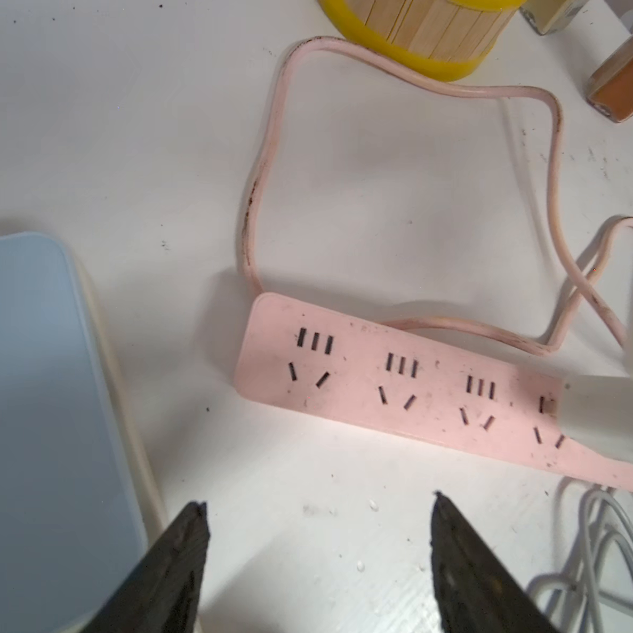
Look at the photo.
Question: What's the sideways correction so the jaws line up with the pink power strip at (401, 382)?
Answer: 4.1 centimetres to the right.

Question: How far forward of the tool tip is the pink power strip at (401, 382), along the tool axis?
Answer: Approximately 7.0 centimetres.

